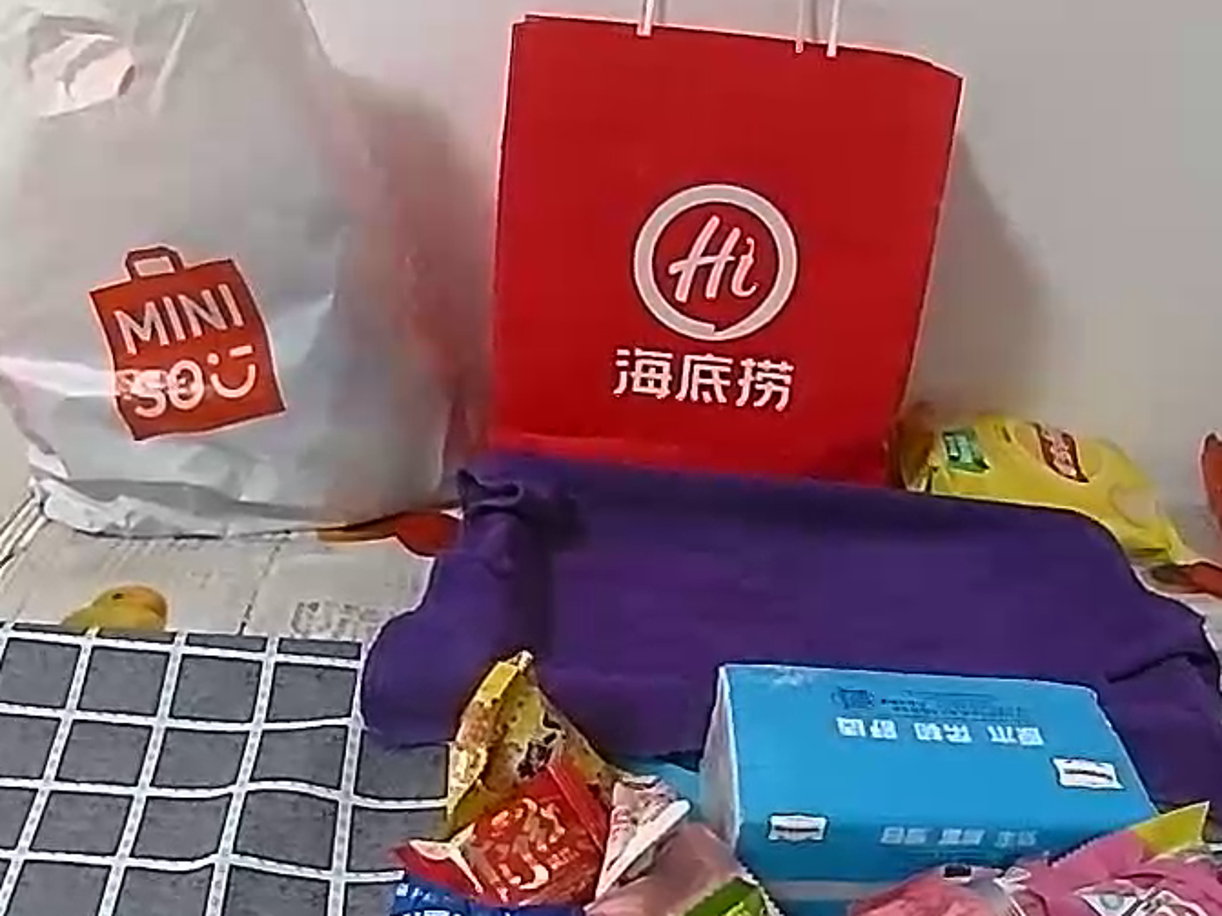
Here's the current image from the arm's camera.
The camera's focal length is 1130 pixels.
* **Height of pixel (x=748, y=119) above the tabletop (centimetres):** 22.1
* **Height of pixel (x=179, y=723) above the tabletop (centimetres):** 0.0
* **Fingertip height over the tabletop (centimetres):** 19.7
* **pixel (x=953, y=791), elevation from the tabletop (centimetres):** 5.2
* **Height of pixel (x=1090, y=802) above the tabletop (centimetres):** 5.3
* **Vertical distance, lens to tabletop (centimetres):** 29.7
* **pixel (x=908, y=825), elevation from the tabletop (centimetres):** 4.7
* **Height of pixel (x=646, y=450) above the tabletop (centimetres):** 3.4
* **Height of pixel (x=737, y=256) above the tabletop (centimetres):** 14.8
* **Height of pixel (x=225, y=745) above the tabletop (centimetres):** 0.0
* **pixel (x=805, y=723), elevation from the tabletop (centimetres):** 5.4
